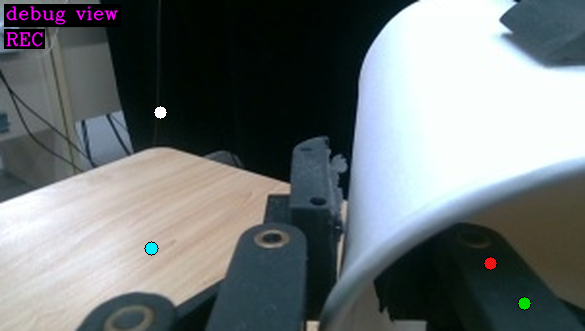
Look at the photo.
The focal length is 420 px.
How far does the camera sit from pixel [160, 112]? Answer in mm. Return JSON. {"estimate_mm": 1342}
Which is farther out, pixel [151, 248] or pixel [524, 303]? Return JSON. {"estimate": "pixel [151, 248]"}
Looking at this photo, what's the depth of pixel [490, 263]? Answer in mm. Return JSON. {"estimate_mm": 63}
